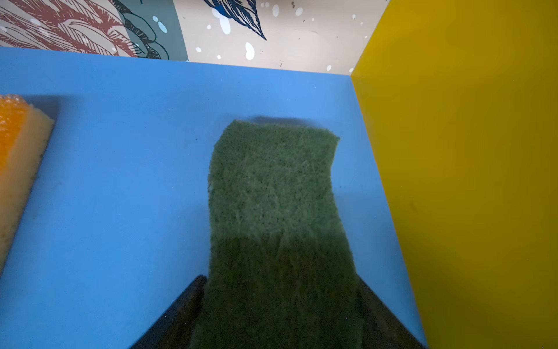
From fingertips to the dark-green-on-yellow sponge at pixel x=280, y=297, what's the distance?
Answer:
The fingertips are 14 millimeters from the dark-green-on-yellow sponge at pixel x=280, y=297.
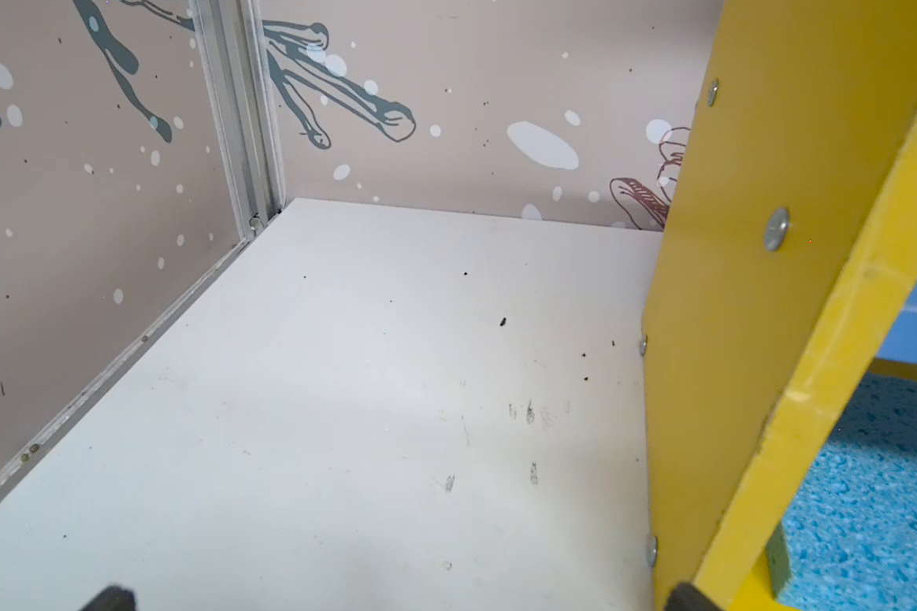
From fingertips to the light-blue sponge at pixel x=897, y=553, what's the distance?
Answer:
The fingertips are 197 millimeters from the light-blue sponge at pixel x=897, y=553.
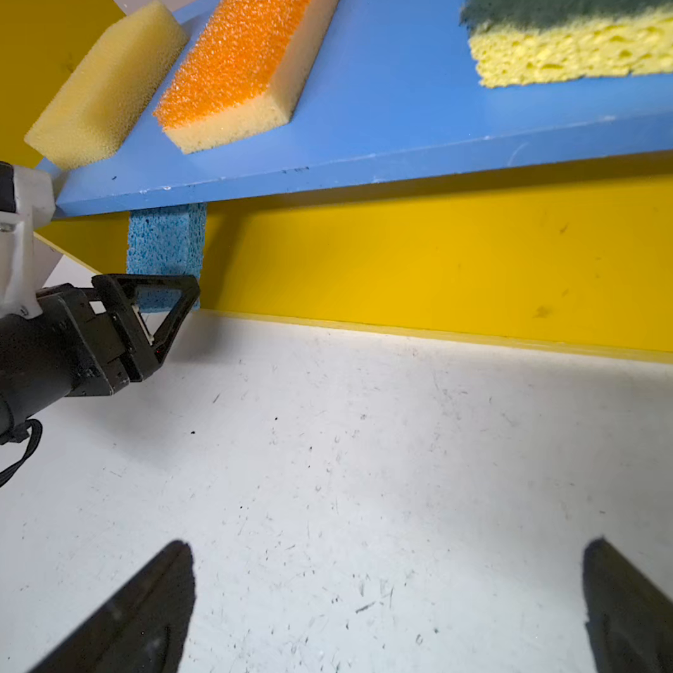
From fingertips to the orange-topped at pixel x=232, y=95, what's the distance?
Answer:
The fingertips are 177 millimeters from the orange-topped at pixel x=232, y=95.
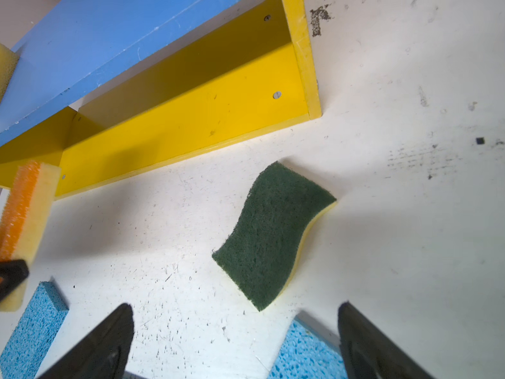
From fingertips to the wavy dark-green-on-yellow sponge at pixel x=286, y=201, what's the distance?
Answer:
The fingertips are 118 millimeters from the wavy dark-green-on-yellow sponge at pixel x=286, y=201.
